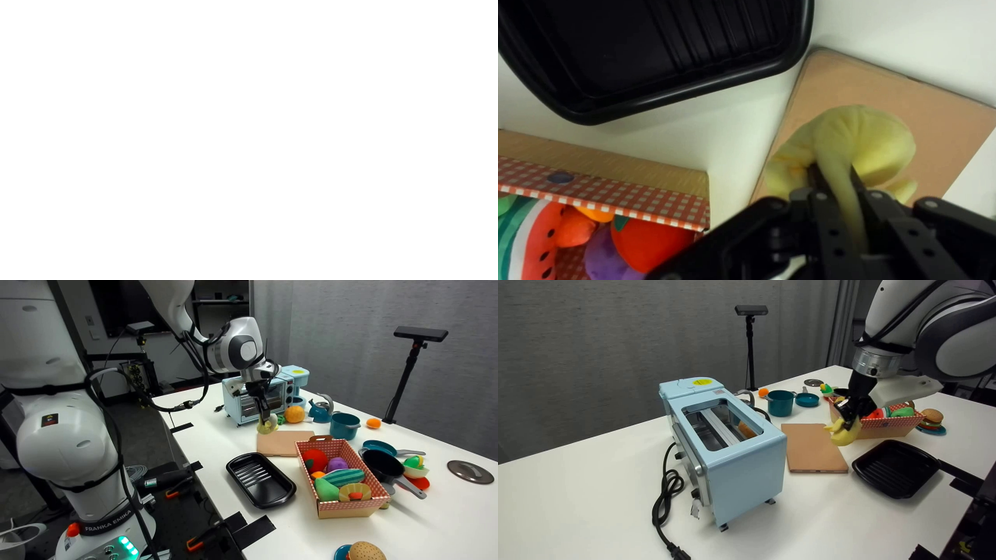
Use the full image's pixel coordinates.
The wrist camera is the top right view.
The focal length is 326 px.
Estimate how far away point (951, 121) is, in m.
0.28
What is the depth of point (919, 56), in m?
0.27
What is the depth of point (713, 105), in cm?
30.9
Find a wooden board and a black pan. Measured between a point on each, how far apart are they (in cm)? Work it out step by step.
Wooden board: at (945, 126), depth: about 28.5 cm
Black pan: at (660, 37), depth: about 28.0 cm
Gap in the image plane: about 25.8 cm
Depth gap = 28.5 - 28.0 = 0.5 cm
Total distance = sqrt(gap in the image plane^2 + depth gap^2) = sqrt(25.8^2 + 0.5^2) = 25.8 cm
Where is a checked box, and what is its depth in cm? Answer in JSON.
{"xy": [624, 196], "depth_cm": 26.0}
